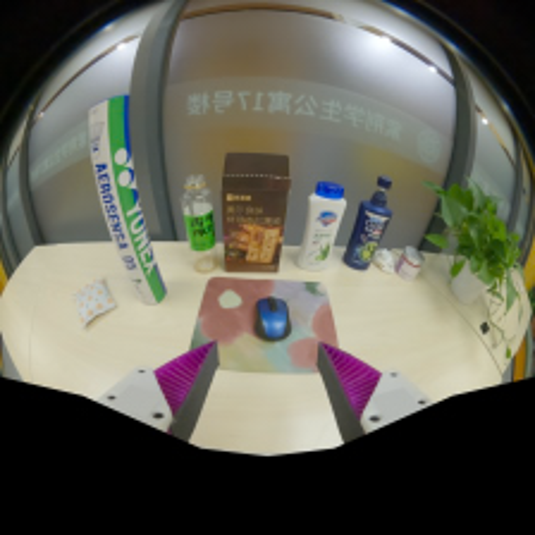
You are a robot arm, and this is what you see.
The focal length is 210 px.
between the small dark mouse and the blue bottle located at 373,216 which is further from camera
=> The blue bottle
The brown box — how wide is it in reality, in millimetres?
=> ~113 millimeters
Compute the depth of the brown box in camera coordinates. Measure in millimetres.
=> ~336 millimeters
